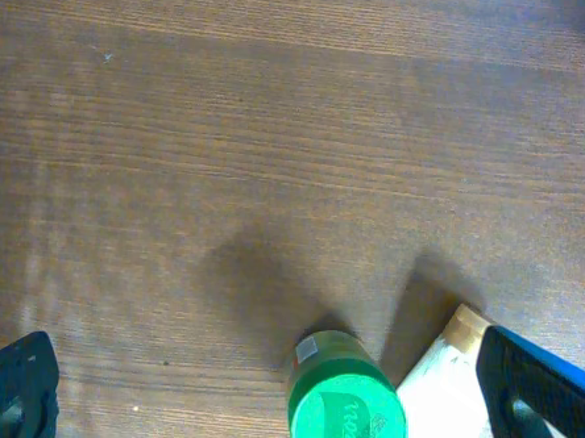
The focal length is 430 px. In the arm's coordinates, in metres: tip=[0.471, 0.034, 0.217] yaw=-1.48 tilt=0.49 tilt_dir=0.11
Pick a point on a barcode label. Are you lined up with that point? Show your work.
Barcode label: at (305, 350)
Where the gripper would land: (269, 257)
Gap right in the image ≈ 0.025 m
Gap up in the image ≈ -0.060 m
Image right, in the arm's axes = (cos(yaw), sin(yaw)) = (cos(-1.48), sin(-1.48)) = (0.091, -0.996)
Image up, in the arm's axes = (-sin(yaw), cos(yaw)) = (0.996, 0.091)
Move = gap right × image right + gap up × image up = 0.025 × (0.091, -0.996) + (-0.060) × (0.996, 0.091) = (-0.057, -0.030) m
New position = tip + move = (0.471, 0.034) + (-0.057, -0.030) = (0.414, 0.004) m
Length of the move = √((-0.057)² + (-0.030)²) = 0.064 m
Lined up (within 0.02 m)? 0.064 ≥ 0.02, so no
